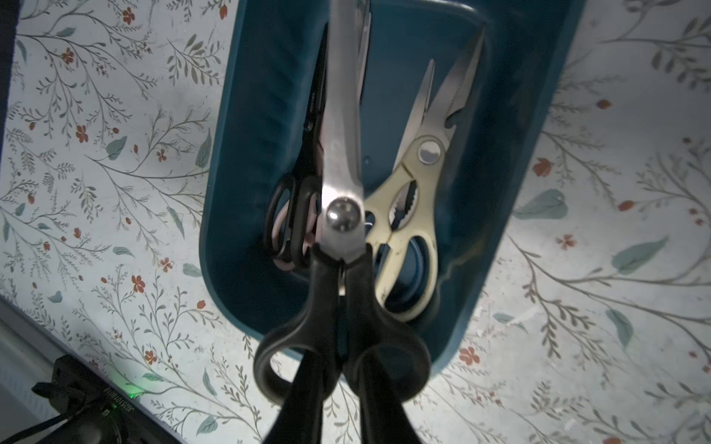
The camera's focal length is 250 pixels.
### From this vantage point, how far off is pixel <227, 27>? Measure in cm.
21.5

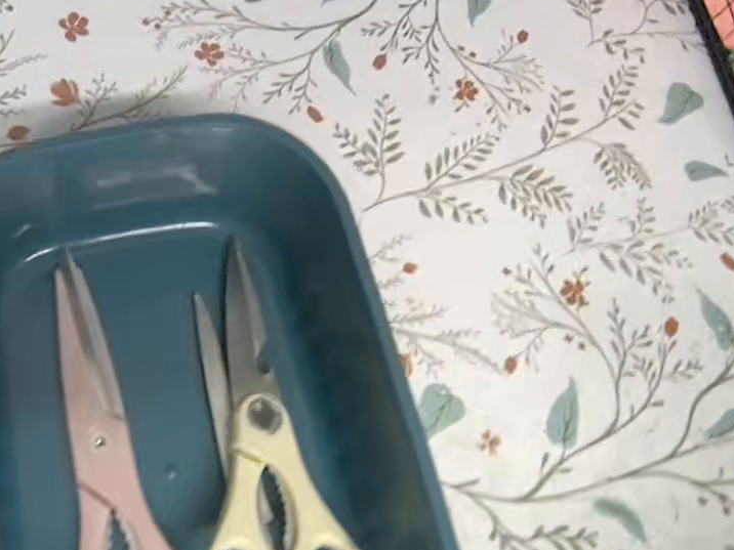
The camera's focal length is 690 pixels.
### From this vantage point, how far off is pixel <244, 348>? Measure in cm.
30.9

